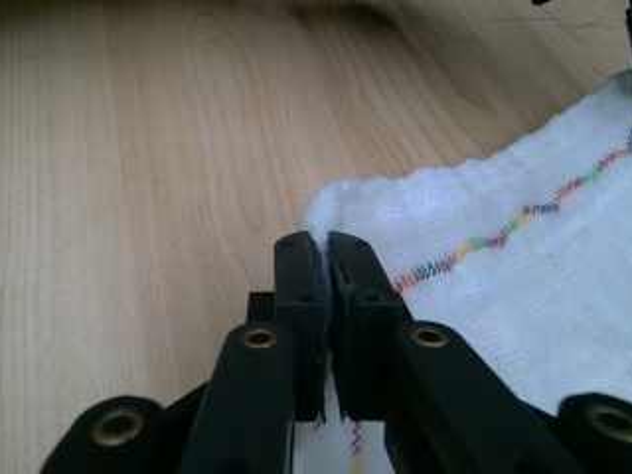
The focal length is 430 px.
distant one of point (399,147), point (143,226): point (399,147)
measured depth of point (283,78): 19.8 centimeters
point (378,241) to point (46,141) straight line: 12.7 centimeters
